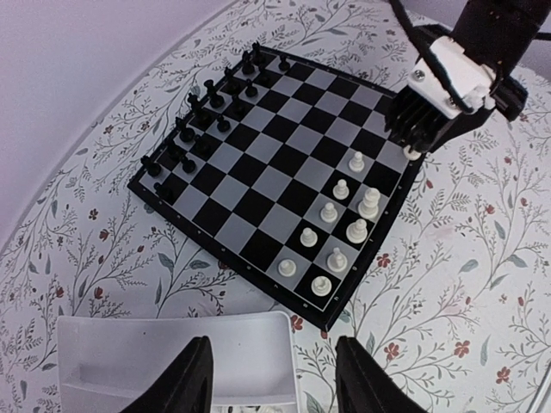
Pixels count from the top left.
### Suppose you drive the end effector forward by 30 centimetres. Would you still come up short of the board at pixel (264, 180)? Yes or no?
No.

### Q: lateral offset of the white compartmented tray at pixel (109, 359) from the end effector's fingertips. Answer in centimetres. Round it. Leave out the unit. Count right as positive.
-18

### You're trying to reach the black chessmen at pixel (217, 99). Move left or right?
left

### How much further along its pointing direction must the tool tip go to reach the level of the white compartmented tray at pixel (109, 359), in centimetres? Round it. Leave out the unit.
10

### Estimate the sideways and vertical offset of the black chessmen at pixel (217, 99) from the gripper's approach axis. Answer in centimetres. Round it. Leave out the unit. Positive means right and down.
(-7, -5)

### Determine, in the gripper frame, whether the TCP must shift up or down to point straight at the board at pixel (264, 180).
down

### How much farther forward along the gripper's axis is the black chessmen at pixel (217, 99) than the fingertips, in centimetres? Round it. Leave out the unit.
31

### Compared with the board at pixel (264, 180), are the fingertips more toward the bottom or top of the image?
Bottom.

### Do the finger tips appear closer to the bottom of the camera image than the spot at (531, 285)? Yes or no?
Yes.

